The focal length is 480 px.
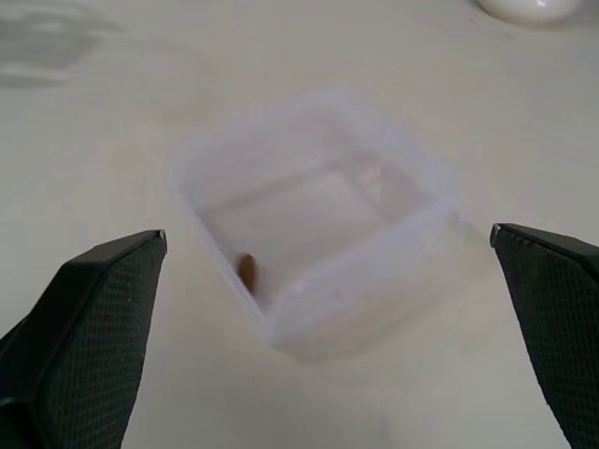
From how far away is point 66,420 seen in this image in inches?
2.40

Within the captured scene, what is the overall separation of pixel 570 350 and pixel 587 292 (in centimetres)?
1.0

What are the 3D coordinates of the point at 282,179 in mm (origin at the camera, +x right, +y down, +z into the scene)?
(-9, -25, 265)

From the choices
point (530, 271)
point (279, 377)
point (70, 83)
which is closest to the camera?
point (530, 271)

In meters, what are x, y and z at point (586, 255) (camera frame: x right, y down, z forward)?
(0.045, 0.005, 0.076)

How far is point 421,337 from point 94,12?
14.72 inches

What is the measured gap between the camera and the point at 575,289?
0.075 meters

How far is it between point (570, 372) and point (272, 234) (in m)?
0.170

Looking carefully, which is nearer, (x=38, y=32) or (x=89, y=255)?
(x=89, y=255)

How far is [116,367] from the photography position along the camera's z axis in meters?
0.075

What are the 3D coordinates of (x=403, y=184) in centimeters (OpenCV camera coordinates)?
(5.7, -2.2, 26.6)

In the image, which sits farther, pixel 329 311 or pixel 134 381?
pixel 329 311

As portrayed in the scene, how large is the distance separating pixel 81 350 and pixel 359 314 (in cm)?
15.4

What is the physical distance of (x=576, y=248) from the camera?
3.13 inches

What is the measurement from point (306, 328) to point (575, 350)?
0.132 m

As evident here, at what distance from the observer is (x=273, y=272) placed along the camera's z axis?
0.219 meters

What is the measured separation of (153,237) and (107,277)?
2.3 cm

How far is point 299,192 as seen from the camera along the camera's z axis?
0.259 metres

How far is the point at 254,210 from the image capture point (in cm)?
24.7

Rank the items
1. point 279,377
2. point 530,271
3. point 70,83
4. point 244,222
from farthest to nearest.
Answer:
point 70,83 > point 244,222 > point 279,377 > point 530,271

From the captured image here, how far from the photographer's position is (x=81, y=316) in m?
0.065

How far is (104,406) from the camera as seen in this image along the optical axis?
0.232 ft

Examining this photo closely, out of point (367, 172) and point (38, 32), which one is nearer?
point (367, 172)
